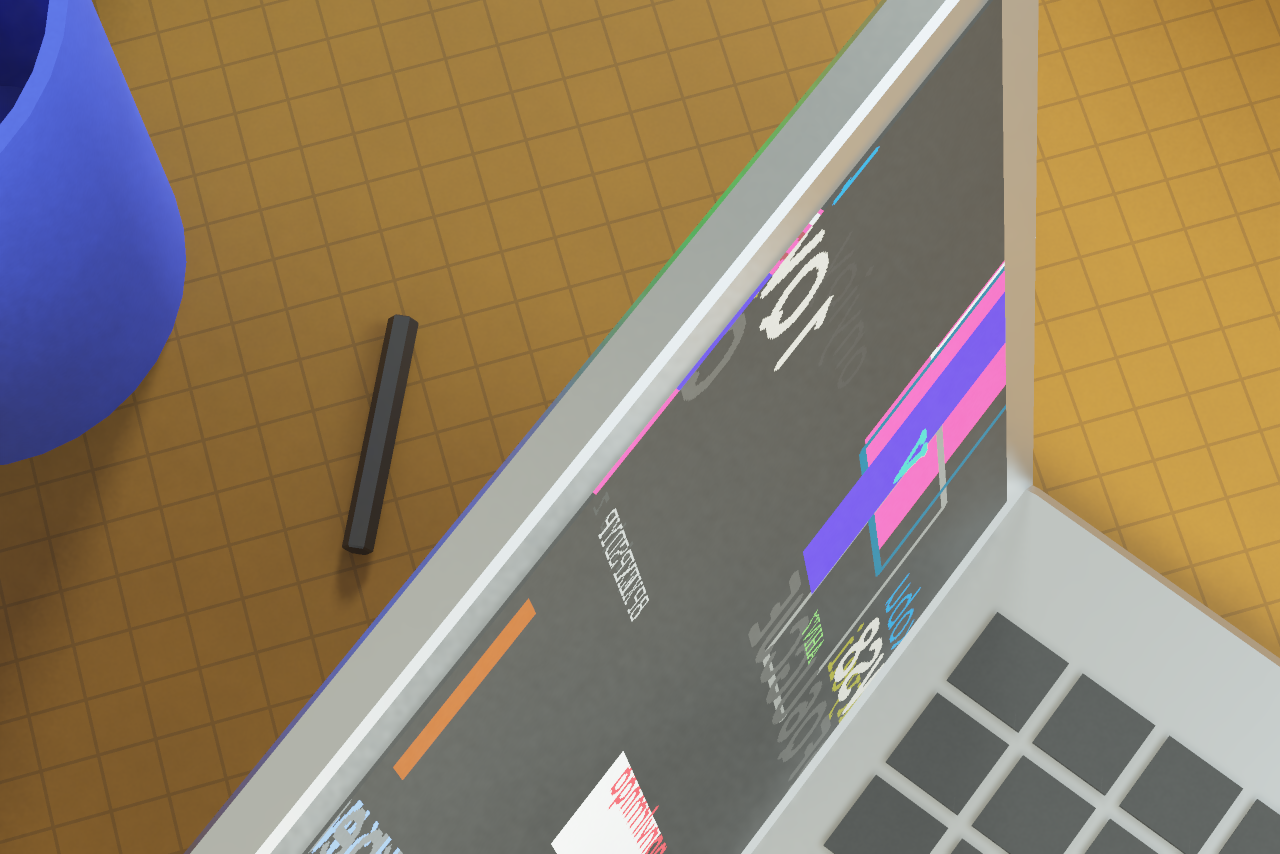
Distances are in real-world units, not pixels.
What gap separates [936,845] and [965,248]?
0.140 meters

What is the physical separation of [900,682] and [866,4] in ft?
0.472

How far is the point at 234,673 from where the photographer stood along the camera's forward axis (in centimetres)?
51.4

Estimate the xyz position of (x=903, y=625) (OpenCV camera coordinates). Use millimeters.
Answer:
(47, 35, 489)

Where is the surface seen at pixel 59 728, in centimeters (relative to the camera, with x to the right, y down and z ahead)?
(-10.8, 5.6, 51.1)

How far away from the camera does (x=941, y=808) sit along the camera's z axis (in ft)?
1.618

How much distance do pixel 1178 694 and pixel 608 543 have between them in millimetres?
195

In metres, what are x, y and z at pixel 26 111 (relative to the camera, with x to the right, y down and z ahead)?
(-0.095, -0.049, 0.426)

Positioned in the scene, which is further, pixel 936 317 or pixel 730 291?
pixel 936 317

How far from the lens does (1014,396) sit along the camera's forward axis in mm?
466

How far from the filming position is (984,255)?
0.403 meters

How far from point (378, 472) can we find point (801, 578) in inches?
5.04

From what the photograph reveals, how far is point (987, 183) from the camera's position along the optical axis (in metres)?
0.385

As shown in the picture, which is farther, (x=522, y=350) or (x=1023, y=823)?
(x=522, y=350)

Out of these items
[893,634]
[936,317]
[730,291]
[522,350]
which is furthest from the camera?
[522,350]

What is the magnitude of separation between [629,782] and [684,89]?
19.2 centimetres

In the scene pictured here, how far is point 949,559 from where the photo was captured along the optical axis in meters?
0.490

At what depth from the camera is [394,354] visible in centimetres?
52.8

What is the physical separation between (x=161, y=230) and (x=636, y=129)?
98mm

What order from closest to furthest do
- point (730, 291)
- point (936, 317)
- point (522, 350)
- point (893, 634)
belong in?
1. point (730, 291)
2. point (936, 317)
3. point (893, 634)
4. point (522, 350)

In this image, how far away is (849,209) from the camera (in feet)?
1.125

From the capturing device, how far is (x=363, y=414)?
530 millimetres
